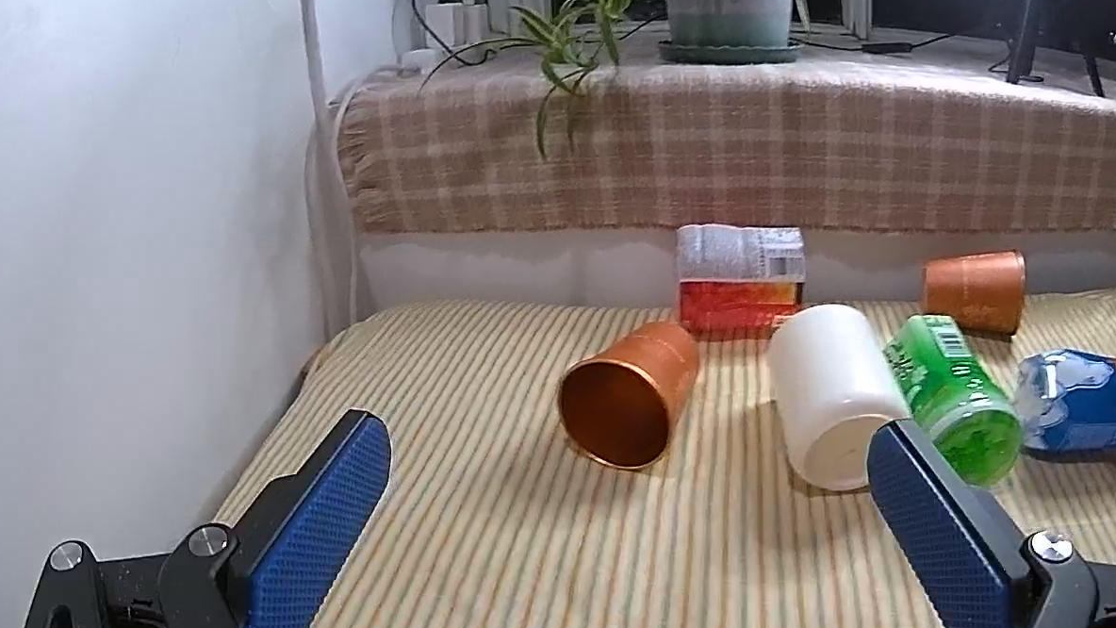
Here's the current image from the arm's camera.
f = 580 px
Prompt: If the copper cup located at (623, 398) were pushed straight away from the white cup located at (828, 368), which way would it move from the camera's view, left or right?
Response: Left.

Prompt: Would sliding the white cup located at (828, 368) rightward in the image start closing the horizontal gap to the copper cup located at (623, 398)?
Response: No.

